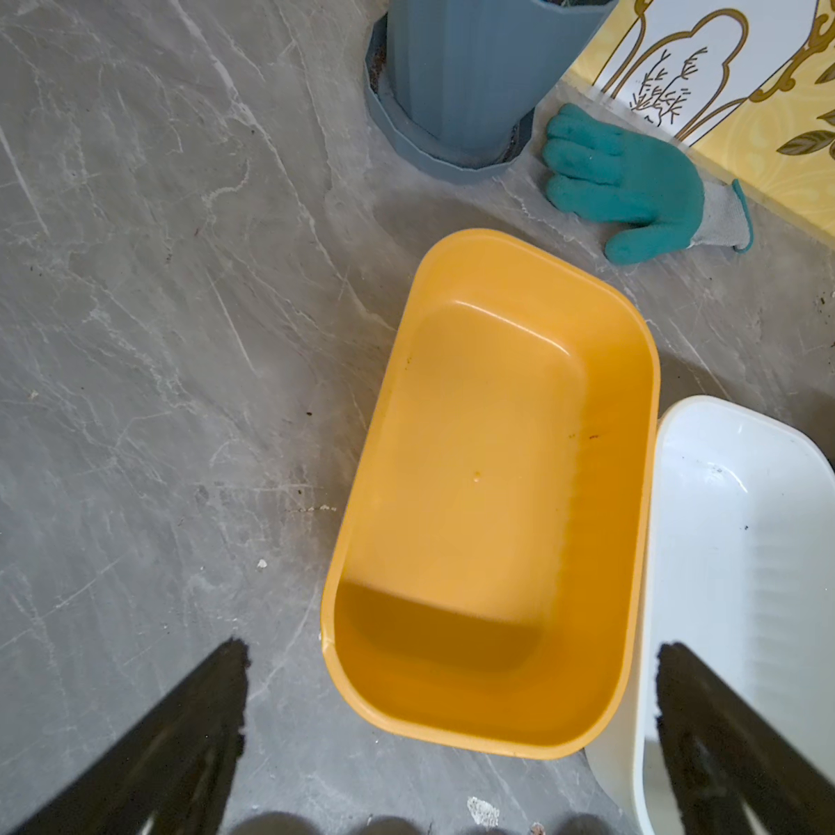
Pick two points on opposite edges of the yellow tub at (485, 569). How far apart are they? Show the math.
True size ~ 24.6 cm
Edge pixels: (448, 743), (568, 264)
Size in pixels = sqrt((568 - 448)**2 + (743 - 264)**2) = 494 px
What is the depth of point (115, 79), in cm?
28.2
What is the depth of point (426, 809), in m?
0.26
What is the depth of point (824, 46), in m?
0.38
